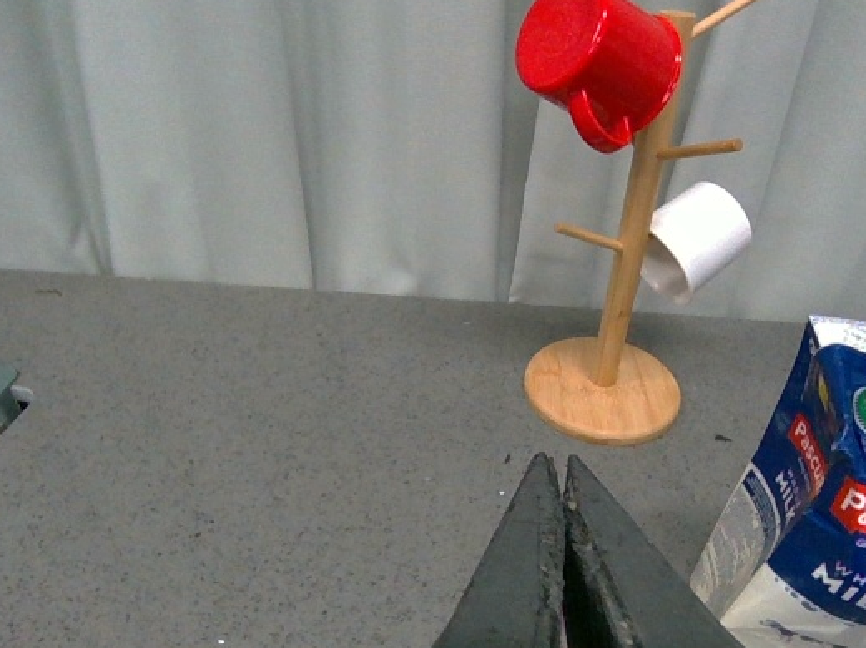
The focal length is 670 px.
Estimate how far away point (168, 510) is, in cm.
43.2
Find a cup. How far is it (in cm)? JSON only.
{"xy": [604, 57], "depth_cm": 34.8}
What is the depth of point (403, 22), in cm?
53.4
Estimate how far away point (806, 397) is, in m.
0.295
